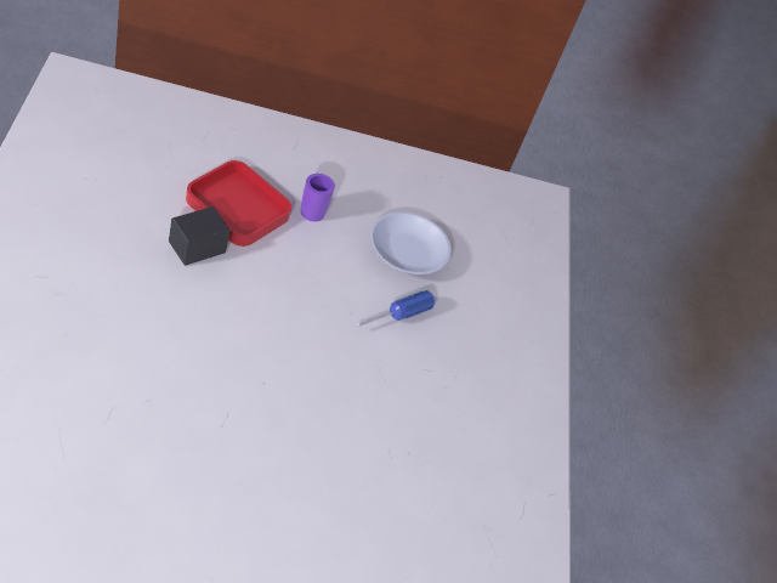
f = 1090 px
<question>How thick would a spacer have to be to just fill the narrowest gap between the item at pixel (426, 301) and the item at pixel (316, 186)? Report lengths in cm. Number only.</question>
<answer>13.4</answer>
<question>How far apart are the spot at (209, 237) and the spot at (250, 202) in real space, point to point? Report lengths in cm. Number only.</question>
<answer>10.3</answer>
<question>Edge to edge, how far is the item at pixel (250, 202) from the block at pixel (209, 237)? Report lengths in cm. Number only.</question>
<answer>0.7</answer>
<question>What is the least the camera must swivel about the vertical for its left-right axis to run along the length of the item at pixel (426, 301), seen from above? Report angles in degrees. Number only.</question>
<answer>34</answer>
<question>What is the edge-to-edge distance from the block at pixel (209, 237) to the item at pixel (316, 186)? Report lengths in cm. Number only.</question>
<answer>10.2</answer>
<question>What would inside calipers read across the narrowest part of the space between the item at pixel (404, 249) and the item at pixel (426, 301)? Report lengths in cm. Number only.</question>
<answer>1.9</answer>
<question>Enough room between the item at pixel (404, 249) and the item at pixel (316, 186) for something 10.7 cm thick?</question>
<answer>Nope.</answer>
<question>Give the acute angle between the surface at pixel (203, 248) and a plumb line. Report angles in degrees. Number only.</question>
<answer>0</answer>
